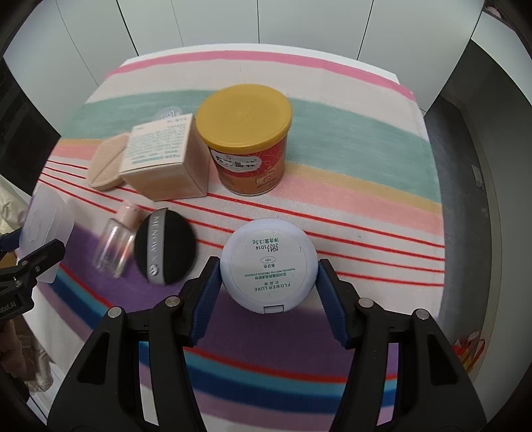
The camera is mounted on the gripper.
[request] Find the distance between the red can at (247,139) and the black puff at (168,245). In inches, please.
[reply] 3.5
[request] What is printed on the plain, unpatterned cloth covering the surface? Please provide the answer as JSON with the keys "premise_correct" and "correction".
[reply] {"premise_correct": false, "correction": "The cloth is not plain; it has multicoloured stripes."}
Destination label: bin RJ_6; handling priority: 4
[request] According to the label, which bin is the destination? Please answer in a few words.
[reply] Bin RJ_6.
[request] I'm wondering how far the round white compact at (268,264) is from the beige box at (166,159). In inches, please.
[reply] 3.5
[request] Please work out how wide the round white compact at (268,264) is. In inches, please.
[reply] 2.2
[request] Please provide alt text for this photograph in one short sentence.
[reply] A robotic gripper reaches toward an assortment of small household items on a striped cloth.
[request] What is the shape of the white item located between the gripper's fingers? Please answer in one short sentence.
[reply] The white item is round.
